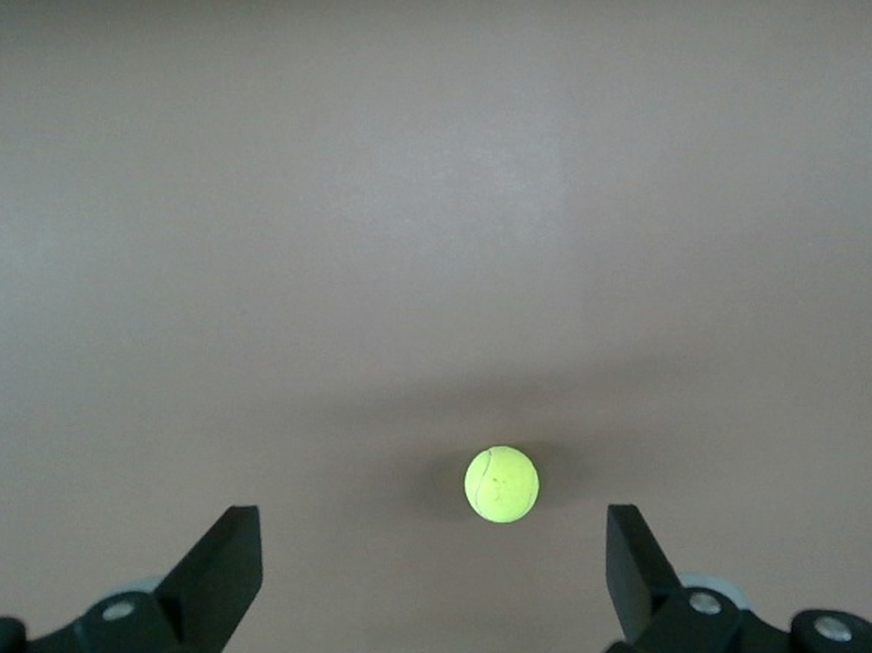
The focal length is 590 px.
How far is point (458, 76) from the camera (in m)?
0.541
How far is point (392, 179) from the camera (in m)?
0.548
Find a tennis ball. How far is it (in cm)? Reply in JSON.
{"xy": [500, 479], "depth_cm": 50.2}
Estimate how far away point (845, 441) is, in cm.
54.7
